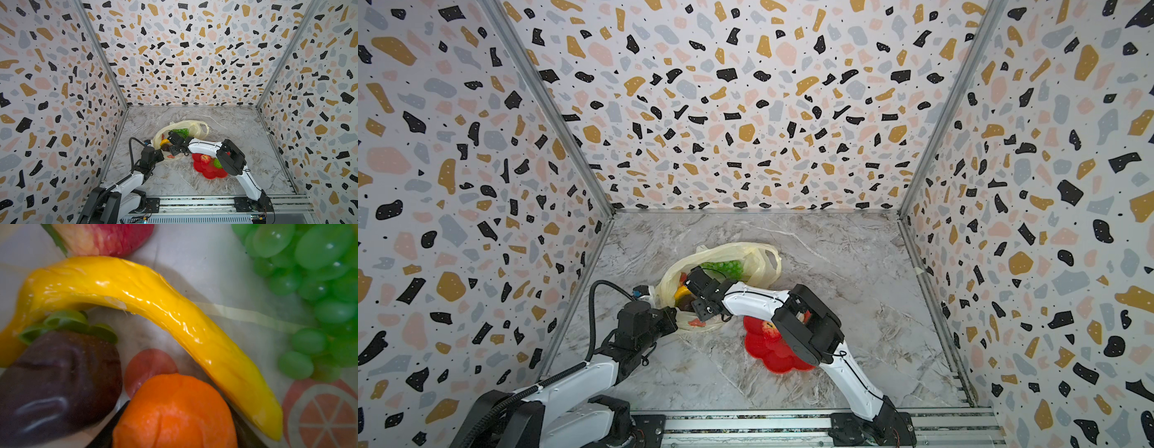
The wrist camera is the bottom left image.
Could you tell me the side and height adjustment to line the gripper up with the yellow banana near (155, 307)? A rough figure will do.
left: 1 cm, up: 7 cm
Could you tell me the side and height adjustment to line the gripper up with the dark purple fruit near (57, 375)? A rough figure will do.
left: 5 cm, up: 5 cm
Could you tell me the side and height adjustment to line the gripper up with the red apple near (104, 237)? A rough figure will do.
left: 4 cm, up: 10 cm
Estimate depth: the red apple near (104, 237). A rough figure will do.
8 cm
Distance, please: fingertips to the orange near (174, 410). A rough figure will do.
4 cm
